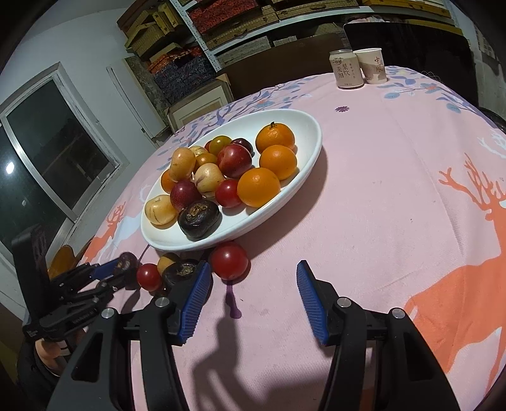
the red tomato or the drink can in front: red tomato
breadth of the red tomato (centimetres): 3.1
